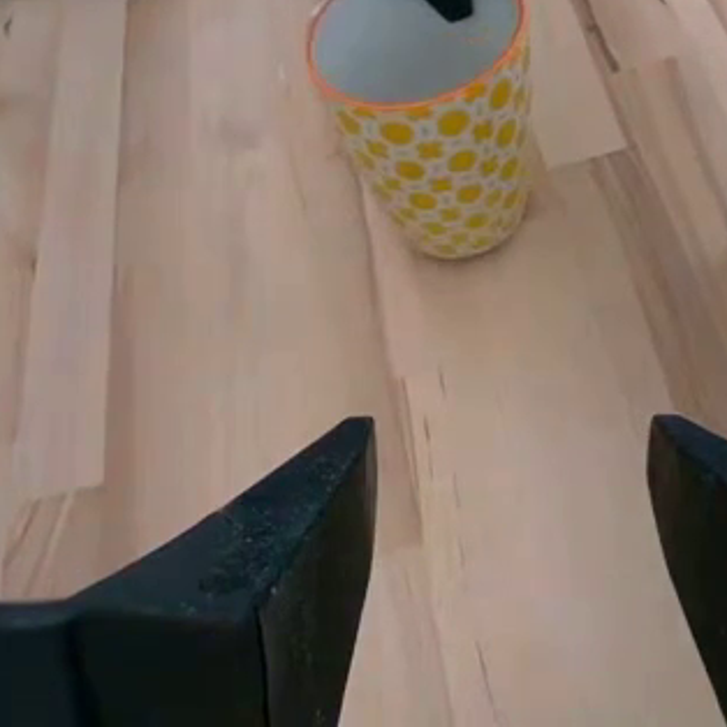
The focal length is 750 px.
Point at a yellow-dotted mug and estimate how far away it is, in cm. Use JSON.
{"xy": [427, 103], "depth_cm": 26.5}
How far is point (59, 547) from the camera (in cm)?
32.0
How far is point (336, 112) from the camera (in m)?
0.283
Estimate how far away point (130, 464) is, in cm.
33.4
